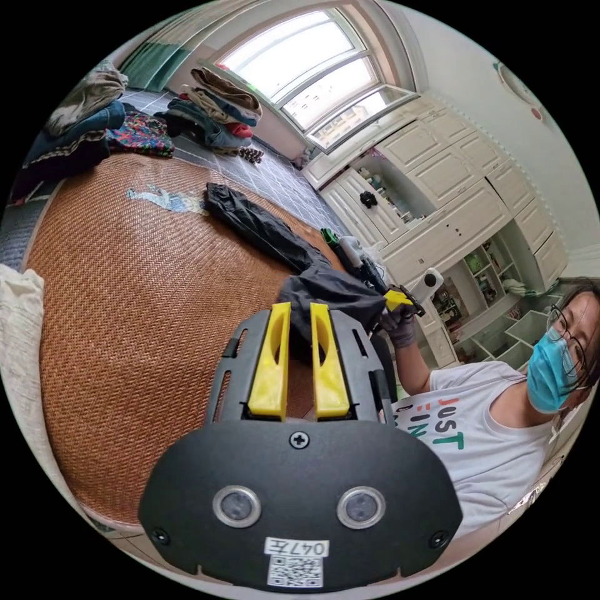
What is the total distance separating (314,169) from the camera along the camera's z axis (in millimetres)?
2057

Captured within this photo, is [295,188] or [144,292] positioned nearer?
[144,292]

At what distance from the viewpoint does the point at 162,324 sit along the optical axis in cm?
16.1

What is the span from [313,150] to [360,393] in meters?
3.082

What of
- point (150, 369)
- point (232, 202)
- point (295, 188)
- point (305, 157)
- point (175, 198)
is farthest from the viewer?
point (305, 157)

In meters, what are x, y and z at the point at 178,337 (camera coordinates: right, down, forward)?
(-0.142, 0.039, 0.169)

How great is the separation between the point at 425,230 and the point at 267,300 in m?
1.972

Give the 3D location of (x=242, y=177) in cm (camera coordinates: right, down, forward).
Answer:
(-26.0, -54.4, 61.8)

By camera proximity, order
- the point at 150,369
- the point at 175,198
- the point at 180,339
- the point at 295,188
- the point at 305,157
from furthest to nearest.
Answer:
the point at 305,157 → the point at 295,188 → the point at 175,198 → the point at 180,339 → the point at 150,369

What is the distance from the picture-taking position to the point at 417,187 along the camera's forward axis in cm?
148.4

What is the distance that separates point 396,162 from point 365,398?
8.310 feet

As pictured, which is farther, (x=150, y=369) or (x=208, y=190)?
(x=208, y=190)

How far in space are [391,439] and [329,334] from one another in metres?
0.061

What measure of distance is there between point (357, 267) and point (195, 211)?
3.347 ft

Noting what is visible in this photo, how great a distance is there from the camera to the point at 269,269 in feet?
1.341

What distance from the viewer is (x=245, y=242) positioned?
15.60 inches

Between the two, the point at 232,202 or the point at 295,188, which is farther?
the point at 295,188

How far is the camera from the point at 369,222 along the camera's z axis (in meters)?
1.842

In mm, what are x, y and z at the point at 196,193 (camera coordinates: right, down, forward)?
(-264, -275, 338)

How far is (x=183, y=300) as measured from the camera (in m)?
0.199

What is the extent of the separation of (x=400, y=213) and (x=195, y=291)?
2.321 m

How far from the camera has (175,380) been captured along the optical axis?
0.470ft

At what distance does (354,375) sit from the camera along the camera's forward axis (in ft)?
0.239
